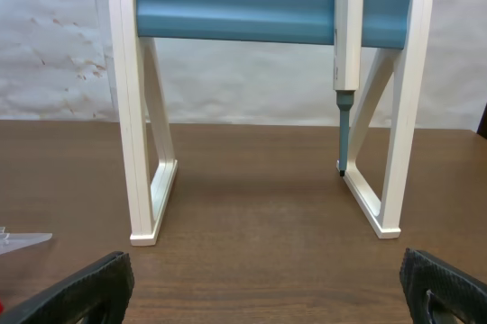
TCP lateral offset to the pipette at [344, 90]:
right 0.068 metres
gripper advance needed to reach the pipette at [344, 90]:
0.206 metres
